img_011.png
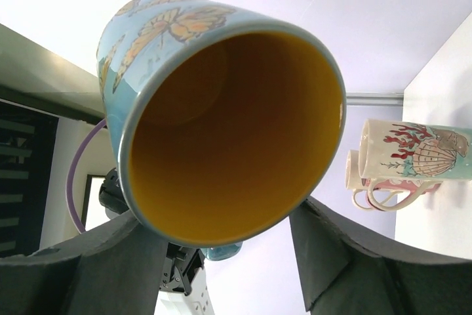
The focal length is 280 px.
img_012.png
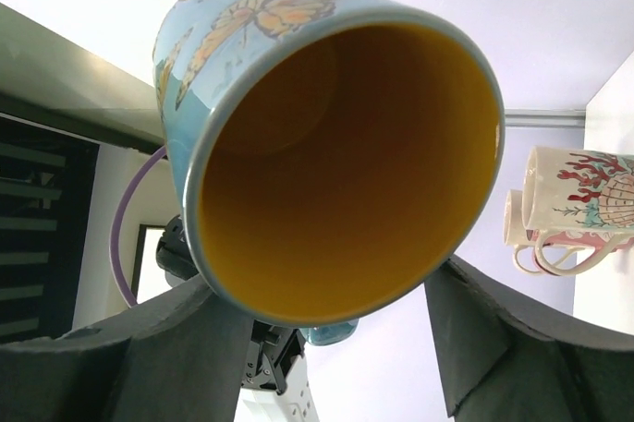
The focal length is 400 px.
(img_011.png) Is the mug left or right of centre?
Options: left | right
right
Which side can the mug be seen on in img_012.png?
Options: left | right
right
